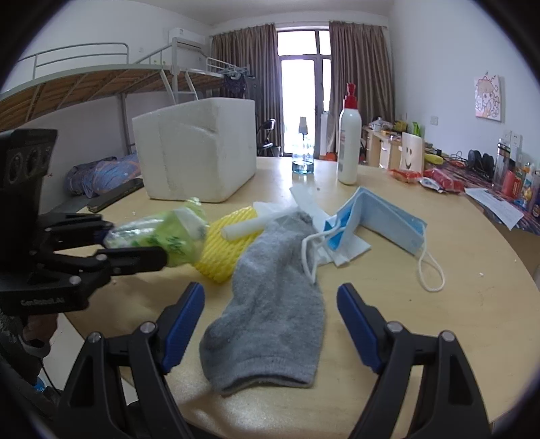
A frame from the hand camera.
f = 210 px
the spot at pixel [413, 127] depth (from camera) - 6 feet
the spot at pixel [239, 85] depth (from camera) - 8 feet
the spot at pixel [401, 90] depth (from camera) - 7 feet
the spot at pixel [374, 108] depth (from camera) - 9 feet
true distance the spot at pixel [374, 108] to the spot at pixel [413, 127] - 4 feet
measured distance the spot at pixel [357, 278] to the spot at pixel [239, 85] - 10 feet
